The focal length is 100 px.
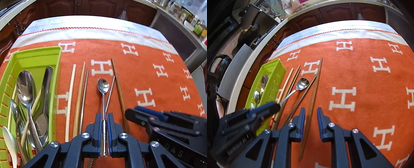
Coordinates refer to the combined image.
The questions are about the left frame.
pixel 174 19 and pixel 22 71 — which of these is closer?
pixel 22 71

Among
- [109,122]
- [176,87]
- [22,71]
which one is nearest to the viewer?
[109,122]

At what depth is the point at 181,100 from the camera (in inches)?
8.61

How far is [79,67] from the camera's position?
0.206 meters

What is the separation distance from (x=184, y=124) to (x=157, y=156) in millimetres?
92

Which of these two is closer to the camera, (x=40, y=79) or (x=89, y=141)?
(x=89, y=141)

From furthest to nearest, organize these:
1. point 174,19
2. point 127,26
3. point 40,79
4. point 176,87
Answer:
1. point 174,19
2. point 127,26
3. point 176,87
4. point 40,79

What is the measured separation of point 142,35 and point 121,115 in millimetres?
332

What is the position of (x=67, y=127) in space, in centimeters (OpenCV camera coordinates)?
(-5.6, 6.6, 13.8)

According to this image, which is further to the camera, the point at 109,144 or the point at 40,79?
the point at 40,79

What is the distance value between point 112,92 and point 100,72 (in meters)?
0.052

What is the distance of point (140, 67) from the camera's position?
0.794 feet

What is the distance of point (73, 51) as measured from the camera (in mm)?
228

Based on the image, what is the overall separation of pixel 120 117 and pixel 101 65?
118mm

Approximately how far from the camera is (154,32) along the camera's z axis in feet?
1.384

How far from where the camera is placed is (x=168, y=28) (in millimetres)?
667

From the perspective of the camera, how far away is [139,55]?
0.269 meters

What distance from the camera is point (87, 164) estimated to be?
11.6 centimetres

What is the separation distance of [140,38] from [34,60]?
1.134ft

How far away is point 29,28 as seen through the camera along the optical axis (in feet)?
0.902

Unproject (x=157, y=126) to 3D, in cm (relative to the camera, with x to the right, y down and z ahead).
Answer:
(6.1, 4.7, 9.5)

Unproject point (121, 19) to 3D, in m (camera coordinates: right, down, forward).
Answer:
(0.169, -0.615, 0.803)

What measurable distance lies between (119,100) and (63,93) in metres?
0.103
